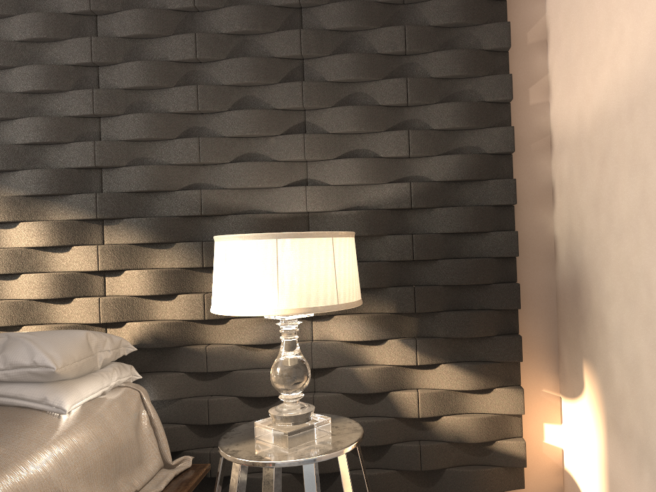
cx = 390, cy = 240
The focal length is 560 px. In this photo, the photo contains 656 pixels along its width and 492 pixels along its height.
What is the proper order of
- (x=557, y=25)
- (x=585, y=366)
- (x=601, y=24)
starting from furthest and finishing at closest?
(x=557, y=25), (x=585, y=366), (x=601, y=24)

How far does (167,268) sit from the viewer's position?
7.15ft

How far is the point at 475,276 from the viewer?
214 centimetres

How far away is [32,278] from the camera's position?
7.05 feet

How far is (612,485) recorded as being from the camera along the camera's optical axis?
167 centimetres

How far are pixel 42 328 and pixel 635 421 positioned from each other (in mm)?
2076

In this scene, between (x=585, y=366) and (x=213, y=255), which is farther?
(x=213, y=255)

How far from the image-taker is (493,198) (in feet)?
7.06

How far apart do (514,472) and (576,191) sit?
3.61ft

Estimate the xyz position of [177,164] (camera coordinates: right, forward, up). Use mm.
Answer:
(-815, 2165, 292)

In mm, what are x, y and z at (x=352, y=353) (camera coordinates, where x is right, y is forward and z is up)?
(-147, 2169, -437)

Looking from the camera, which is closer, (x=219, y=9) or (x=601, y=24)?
(x=601, y=24)

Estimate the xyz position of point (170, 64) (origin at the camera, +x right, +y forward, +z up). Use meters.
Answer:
(-0.84, 2.16, 0.68)

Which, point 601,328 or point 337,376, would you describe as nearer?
point 601,328

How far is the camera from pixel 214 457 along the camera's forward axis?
2136mm

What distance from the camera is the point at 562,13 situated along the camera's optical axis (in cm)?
200

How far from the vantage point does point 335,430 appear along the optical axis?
5.88ft

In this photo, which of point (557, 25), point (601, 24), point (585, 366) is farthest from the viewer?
point (557, 25)

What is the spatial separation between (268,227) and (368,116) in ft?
1.87

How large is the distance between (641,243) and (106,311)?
1.88 m

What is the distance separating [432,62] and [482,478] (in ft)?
5.23

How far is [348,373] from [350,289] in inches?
23.6

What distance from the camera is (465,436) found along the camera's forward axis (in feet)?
6.99
